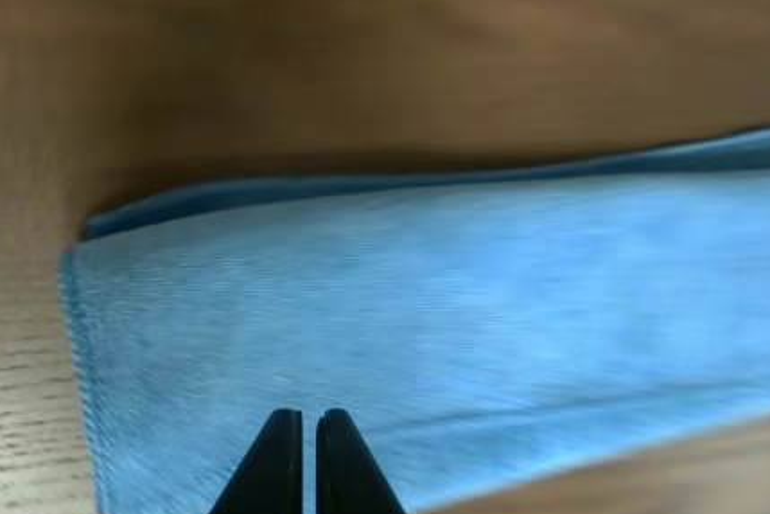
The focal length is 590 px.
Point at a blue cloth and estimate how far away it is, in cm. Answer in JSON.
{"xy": [550, 315], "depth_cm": 20.2}
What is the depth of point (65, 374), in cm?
16.6
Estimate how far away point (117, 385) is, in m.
0.164
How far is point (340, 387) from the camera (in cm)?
18.2
